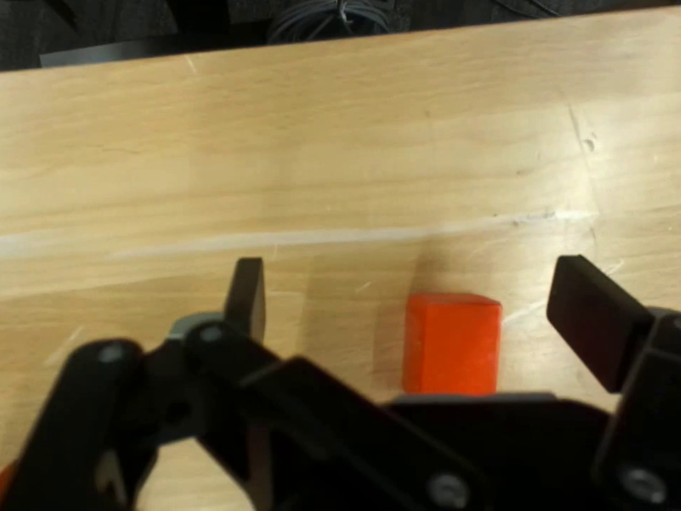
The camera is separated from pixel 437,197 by 7.6 in.
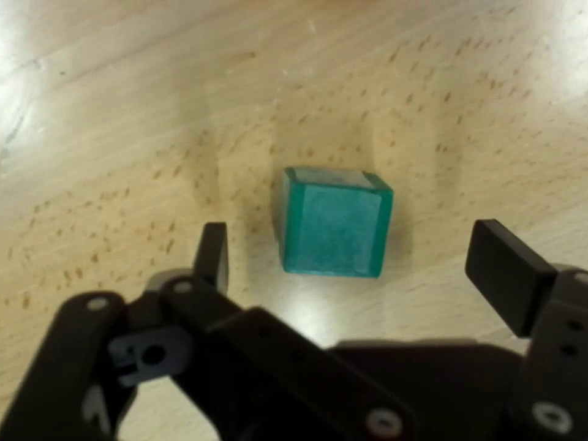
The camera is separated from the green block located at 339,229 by 5.8 in.
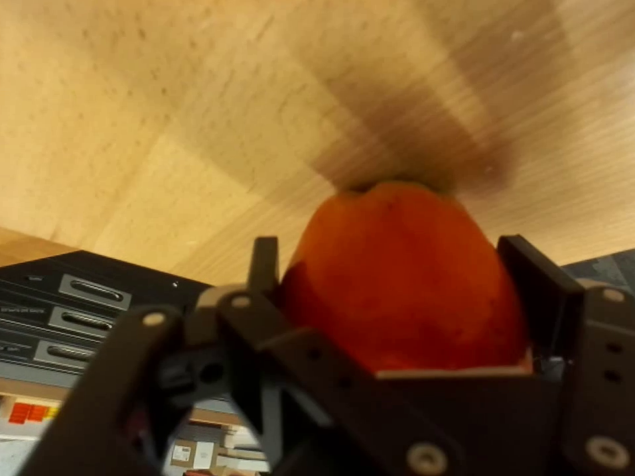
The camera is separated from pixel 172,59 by 4.5 in.
